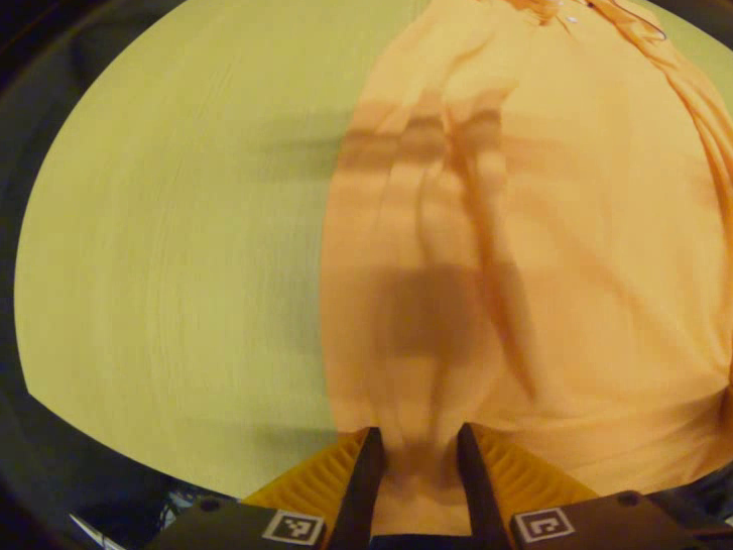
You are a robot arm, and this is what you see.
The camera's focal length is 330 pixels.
Looking at the tabletop seen at (176, 230) and the orange shirt seen at (539, 230), the one further back is the tabletop.
Comparing point (360, 440) and point (295, 344), the smaller distance from the camera belongs to point (360, 440).
Point (667, 249) lies at roughly 12 centimetres from the camera.
The scene depth at point (433, 179) is 14 centimetres.
